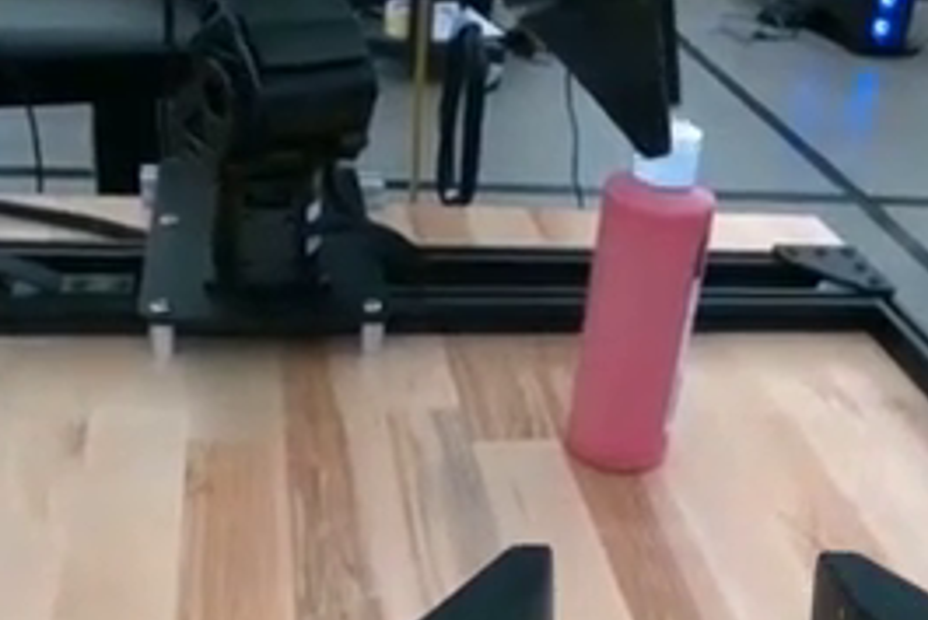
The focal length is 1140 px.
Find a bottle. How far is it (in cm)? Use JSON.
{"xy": [653, 250], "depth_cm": 48.8}
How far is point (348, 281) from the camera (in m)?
0.617
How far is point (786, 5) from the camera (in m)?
5.148
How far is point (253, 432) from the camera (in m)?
0.536
